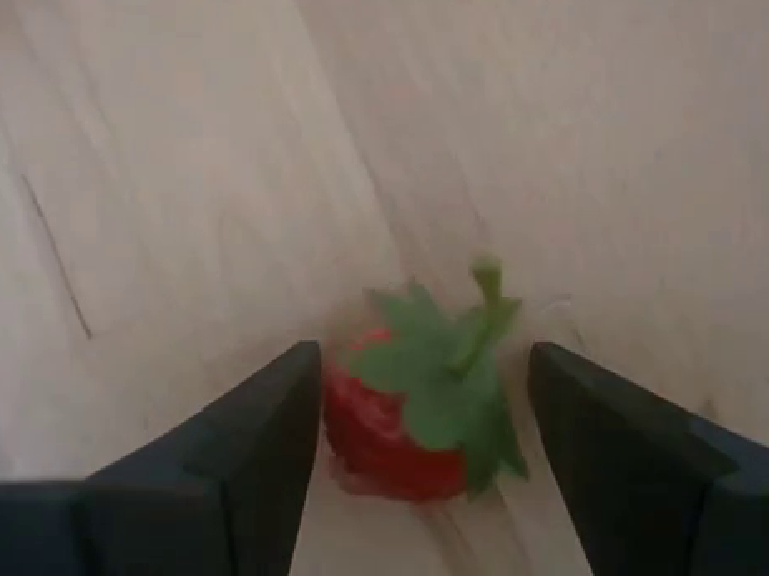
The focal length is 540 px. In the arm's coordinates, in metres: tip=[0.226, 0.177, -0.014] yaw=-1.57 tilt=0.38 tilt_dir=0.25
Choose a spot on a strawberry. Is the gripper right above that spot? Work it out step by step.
Strawberry: at (422, 407)
Where the gripper would land: (439, 364)
Offset right in the picture: about -0.003 m
Offset up in the picture: about -0.005 m
Picture right, in the arm's axes = (cos(yaw), sin(yaw)) = (cos(-1.57), sin(-1.57)) = (0.001, -1.000)
Picture up, in the arm's axes = (-sin(yaw), cos(yaw)) = (1.000, 0.001)
Move = offset right * picture right + offset up * picture up = -0.003 * (0.001, -1.000) + (-0.005) * (1.000, 0.001) = (-0.005, 0.003) m
Goal = tip + move = (0.226, 0.177) + (-0.005, 0.003) = (0.221, 0.180) m
Distance to move = sqrt((-0.005)^2 + 0.003^2) = 0.006 m
Lined up (within 0.02 m)? 0.006 < 0.02, so yes
